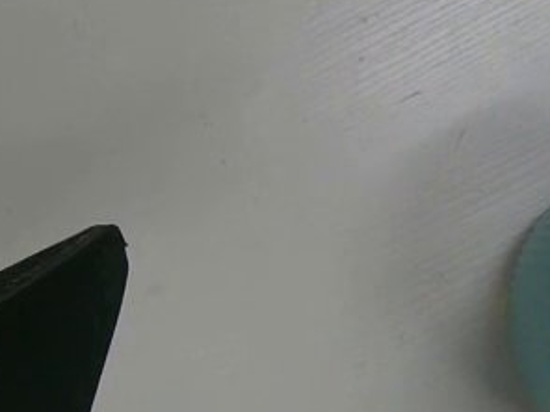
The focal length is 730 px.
> Tell me the distance from the camera to the spot at pixel (409, 325). [metres]
~0.340 m
> the depth at the spot at pixel (186, 4) in metres?
~0.352 m
> Can you tell how far the spot at pixel (340, 394) is from the camera in metres?
~0.340 m
> Taking 0.2 m as the threshold, is the spot at pixel (487, 214) beyond it from the camera? Return a boolean.
true
> What's the z-distance of the spot at pixel (342, 123) from the camera in metres?
~0.345 m
> In the actual world, the spot at pixel (340, 394) is how far from the spot at pixel (487, 214) in metres?
~0.109 m
> At what distance from the camera does the spot at pixel (433, 62) appear in metres?
~0.344 m
